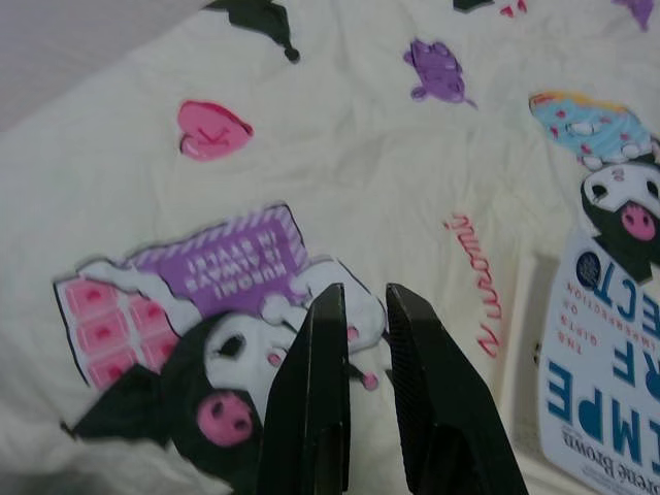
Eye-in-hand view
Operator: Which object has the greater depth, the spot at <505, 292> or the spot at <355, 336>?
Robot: spot at <505, 292>
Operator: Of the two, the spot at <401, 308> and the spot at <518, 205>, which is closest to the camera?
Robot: spot at <401, 308>
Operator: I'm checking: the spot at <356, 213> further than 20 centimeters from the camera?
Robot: yes
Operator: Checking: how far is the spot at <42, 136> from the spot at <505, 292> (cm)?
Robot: 42.3
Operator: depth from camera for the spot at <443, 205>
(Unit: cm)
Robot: 42.1
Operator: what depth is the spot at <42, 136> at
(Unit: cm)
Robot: 34.5
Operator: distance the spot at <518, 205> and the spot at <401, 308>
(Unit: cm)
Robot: 40.0
